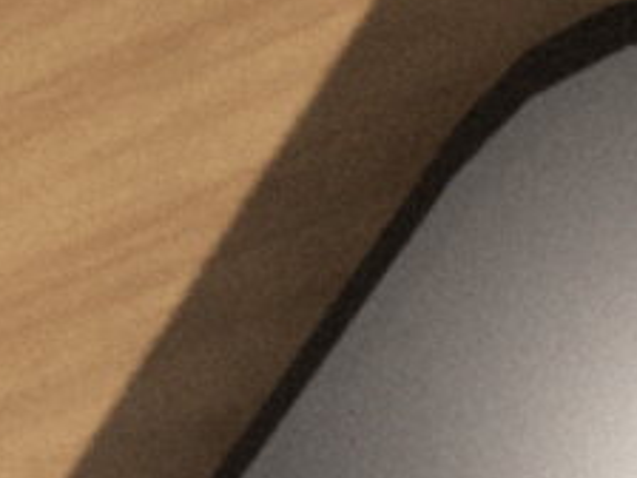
**Is point 493,174 farther from the camera than point 433,422, or is it the other way around?**
point 433,422

**Could you estimate how far point 100,294 is from the camera? Write numbers in words.**
fifteen centimetres

**Between point 462,431 and point 371,189, what's the distance? Write numbers in words.**
three centimetres

**What is the depth value of point 371,189? Write numbers in words.**
fourteen centimetres

**Estimate the camera's range to point 319,52. Write numbers in words.**
fourteen centimetres

**Work out how far point 462,431 is from the camera's viewpoint. Write numbers in words.**
fifteen centimetres

**Range to point 408,274? Write numbers in words.**
thirteen centimetres

**How much is the distance from point 100,294 to point 408,274? Write numbers in words.**
four centimetres

